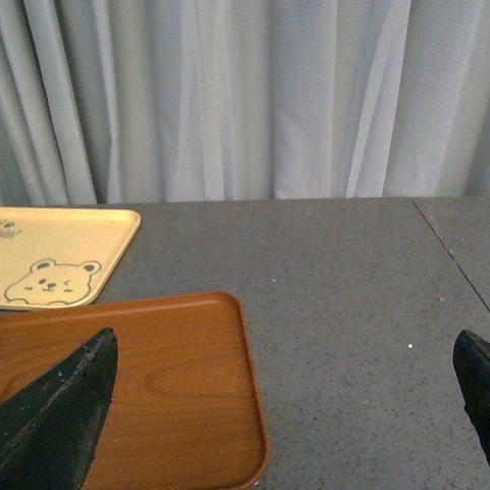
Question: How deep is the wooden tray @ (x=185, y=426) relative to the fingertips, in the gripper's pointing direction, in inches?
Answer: roughly 5.7 in

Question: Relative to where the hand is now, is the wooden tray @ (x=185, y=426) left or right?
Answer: left

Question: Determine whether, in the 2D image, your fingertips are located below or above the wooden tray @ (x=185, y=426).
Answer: above

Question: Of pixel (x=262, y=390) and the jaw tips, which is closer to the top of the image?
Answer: the jaw tips

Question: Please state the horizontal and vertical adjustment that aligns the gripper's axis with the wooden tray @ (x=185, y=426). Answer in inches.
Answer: 2.6 in to the left / 9.0 in down

